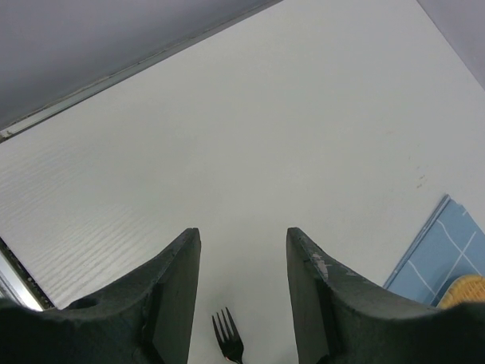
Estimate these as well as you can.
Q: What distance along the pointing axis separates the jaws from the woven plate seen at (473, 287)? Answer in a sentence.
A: The forward offset of the woven plate from the gripper's fingertips along the tool axis is 4.3 inches.
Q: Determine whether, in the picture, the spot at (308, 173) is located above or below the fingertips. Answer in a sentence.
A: The spot at (308, 173) appears above the fingertips in the picture.
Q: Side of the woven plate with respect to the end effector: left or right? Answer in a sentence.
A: Relative to the gripper, the woven plate is on the right.
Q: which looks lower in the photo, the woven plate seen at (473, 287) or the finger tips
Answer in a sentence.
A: In the photo, the woven plate seen at (473, 287) appears lower than the finger tips.
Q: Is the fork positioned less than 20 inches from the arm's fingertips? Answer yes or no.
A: yes
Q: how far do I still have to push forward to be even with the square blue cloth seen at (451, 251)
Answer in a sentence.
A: Counting only the direction the gripper points, the square blue cloth is ahead of the jaw tips by 6.3 inches.
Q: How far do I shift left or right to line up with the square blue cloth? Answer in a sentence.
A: To line the gripper up with the square blue cloth, it needs to move 11.5 inches to the right.
